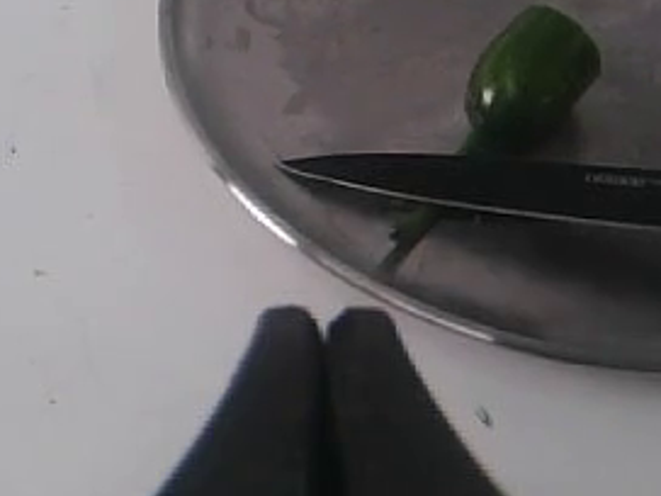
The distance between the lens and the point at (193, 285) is eleven inches.
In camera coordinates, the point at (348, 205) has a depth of twelve inches.
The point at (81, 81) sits thirteen inches from the camera.
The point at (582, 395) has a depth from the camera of eleven inches.
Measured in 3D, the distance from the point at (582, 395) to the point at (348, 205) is three inches.
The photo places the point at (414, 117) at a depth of thirteen inches.
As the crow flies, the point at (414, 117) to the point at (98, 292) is four inches.
